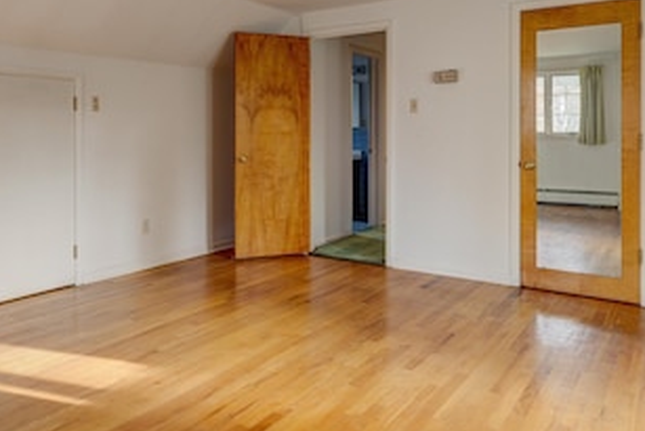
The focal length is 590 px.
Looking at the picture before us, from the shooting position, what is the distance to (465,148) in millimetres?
5028

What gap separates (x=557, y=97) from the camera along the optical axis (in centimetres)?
466

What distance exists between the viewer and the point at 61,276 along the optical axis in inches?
174

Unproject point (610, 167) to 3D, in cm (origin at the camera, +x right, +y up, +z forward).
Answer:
(197, 38, 458)

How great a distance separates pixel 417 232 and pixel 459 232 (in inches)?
14.1

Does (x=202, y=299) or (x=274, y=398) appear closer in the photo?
(x=274, y=398)

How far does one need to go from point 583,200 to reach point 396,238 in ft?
4.79

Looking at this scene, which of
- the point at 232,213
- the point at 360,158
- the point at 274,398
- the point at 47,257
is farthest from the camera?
the point at 360,158

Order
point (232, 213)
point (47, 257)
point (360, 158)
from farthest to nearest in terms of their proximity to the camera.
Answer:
point (360, 158) → point (232, 213) → point (47, 257)

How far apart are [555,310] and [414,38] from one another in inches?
92.5

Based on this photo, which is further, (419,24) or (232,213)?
(232,213)

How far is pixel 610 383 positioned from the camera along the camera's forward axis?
322cm

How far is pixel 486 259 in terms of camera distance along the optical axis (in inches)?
199

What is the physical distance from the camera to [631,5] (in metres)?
4.31

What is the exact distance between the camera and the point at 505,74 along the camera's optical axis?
188 inches

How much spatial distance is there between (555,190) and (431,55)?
1413 millimetres

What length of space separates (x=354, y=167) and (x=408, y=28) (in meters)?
2.57

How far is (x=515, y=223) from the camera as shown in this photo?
490cm

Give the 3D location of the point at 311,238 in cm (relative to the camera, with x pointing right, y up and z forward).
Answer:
(-15, -21, 607)

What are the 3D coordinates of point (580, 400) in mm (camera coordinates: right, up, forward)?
(1107, -795, 3002)

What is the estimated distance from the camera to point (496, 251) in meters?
5.01

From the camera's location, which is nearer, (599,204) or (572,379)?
(572,379)

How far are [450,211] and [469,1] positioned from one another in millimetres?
1706
